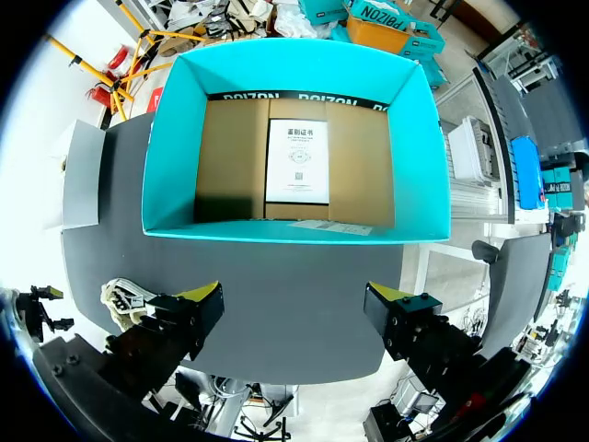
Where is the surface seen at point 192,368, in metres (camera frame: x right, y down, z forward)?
(-0.276, 0.403, 0.349)

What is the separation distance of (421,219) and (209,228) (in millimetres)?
311

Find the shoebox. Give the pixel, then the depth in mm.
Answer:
(170, 138), 234 mm

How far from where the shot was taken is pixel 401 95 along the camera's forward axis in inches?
10.74

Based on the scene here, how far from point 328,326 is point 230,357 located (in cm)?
24.2

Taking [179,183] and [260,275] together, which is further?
[260,275]

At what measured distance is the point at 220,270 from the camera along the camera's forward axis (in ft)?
1.14

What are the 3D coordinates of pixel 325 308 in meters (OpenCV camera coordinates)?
(0.059, 0.178, 0.353)

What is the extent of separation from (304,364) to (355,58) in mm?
606

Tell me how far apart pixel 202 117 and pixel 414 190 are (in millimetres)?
426

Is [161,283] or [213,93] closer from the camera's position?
[213,93]

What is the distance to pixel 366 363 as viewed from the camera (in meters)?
0.36

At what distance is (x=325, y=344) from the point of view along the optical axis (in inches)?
13.95

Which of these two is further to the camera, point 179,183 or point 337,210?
point 337,210

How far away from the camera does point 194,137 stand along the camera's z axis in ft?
1.03

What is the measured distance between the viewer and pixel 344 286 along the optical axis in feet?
1.16

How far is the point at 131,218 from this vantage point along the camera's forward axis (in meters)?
0.34

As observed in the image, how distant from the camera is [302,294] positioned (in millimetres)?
351
